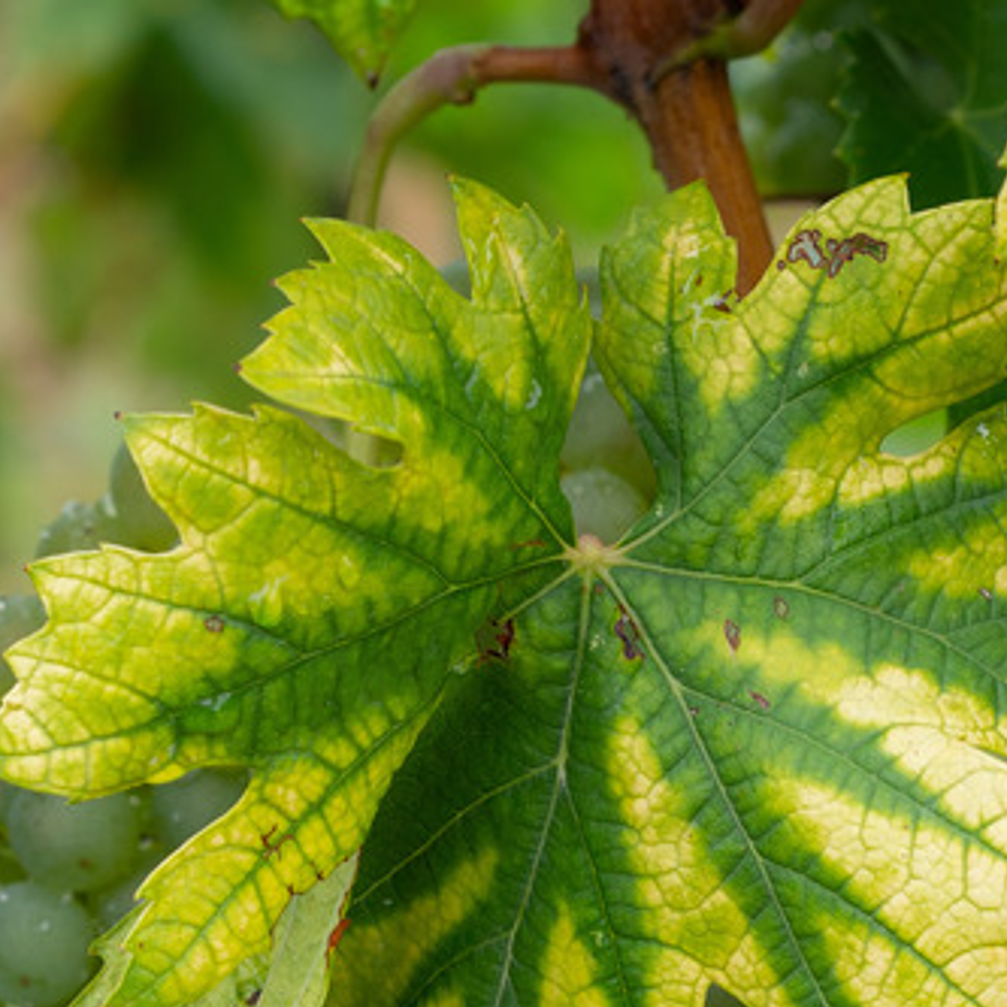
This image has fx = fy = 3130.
Which is at a greater distance from the camera, the grape leaf @ (x=309, y=579) or the grape cluster @ (x=4, y=887)? the grape cluster
Find the distance between the green grape @ (x=77, y=839) and the point at (x=545, y=576). Use inches. around 2.5 in
For the log: distance between the grape cluster @ (x=4, y=887) and the grape leaf @ (x=309, y=579) (inches)? around 3.1 in
The point at (x=645, y=851) from the point at (x=700, y=122), distance (inches)? around 3.4 in
Give me the range from the camera to the green grape @ (x=77, y=839). Use inches. around 13.5 in
